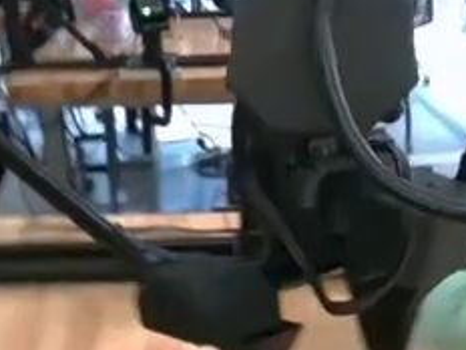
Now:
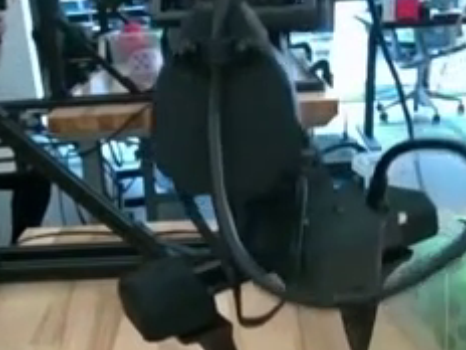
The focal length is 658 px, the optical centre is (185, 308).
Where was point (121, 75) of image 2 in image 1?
[85, 38]
